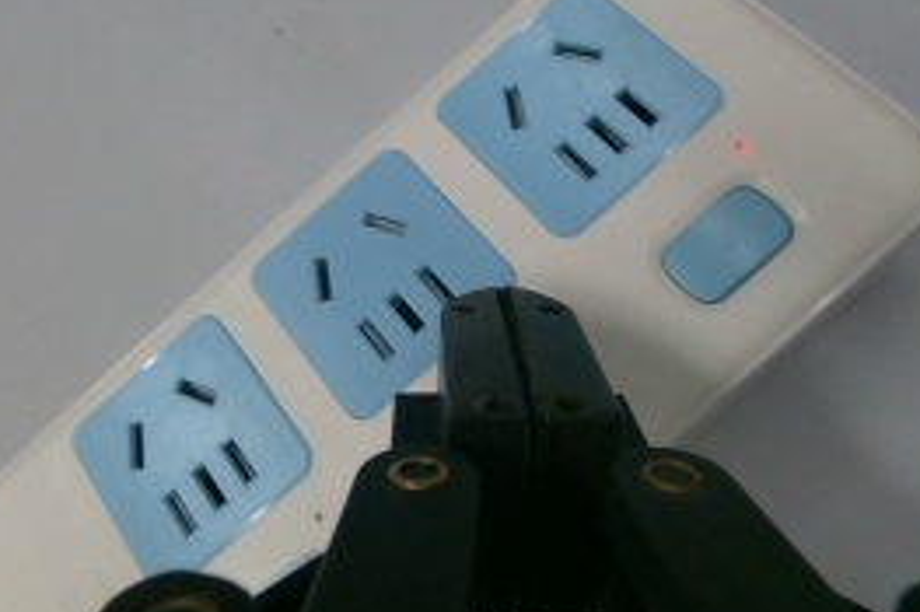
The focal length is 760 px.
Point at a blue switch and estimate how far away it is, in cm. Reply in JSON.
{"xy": [729, 243], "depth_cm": 10.9}
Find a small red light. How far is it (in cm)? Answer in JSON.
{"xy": [739, 148], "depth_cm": 11.2}
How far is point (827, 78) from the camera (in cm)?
11.1
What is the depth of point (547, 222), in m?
0.117
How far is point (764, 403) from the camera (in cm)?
12.8
